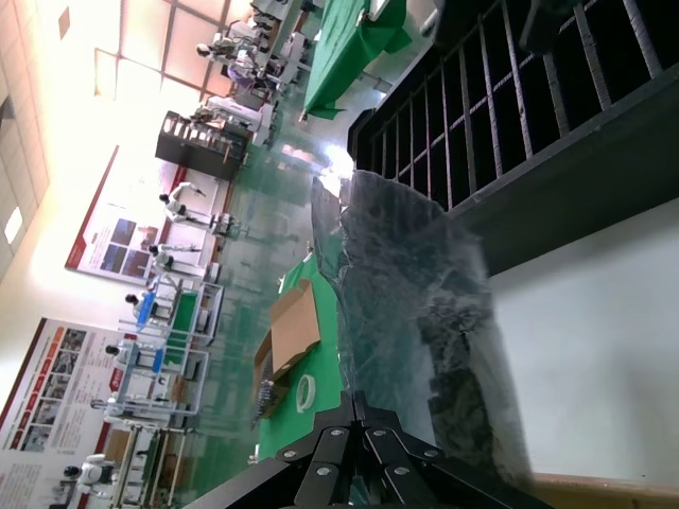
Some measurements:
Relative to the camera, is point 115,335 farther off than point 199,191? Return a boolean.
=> False
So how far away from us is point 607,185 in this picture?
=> Roughly 1.3 feet.
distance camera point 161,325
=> Roughly 20.5 feet.
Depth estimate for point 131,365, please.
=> Roughly 18.8 feet.
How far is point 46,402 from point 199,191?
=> Roughly 13.6 feet.
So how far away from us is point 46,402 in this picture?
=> Roughly 19.9 feet.
